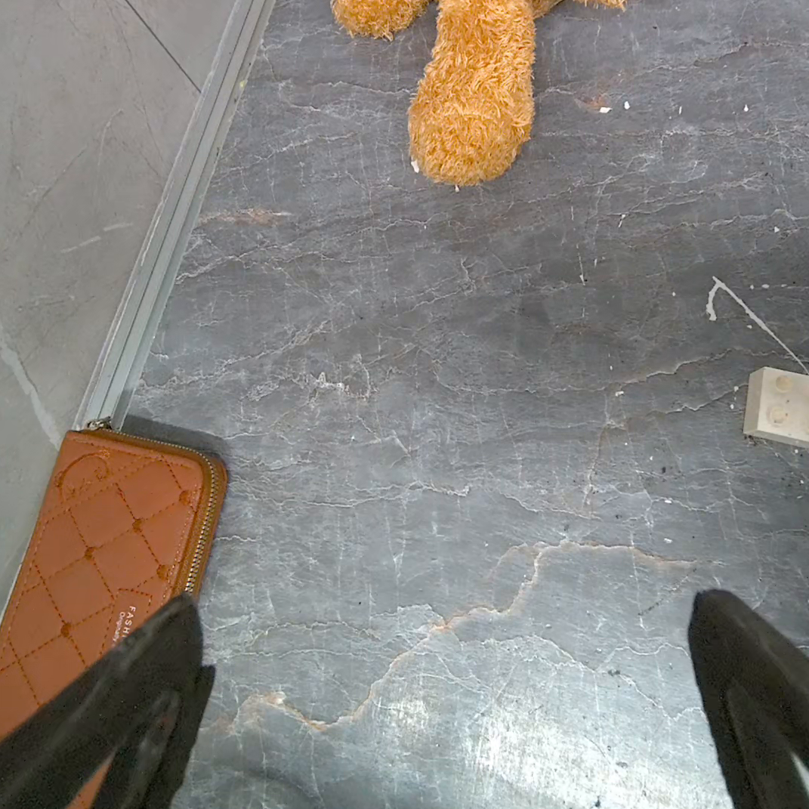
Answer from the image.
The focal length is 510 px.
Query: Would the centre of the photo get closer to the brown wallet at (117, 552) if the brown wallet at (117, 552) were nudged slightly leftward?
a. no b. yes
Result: a
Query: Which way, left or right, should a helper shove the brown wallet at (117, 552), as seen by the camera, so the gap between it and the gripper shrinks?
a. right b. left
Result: a
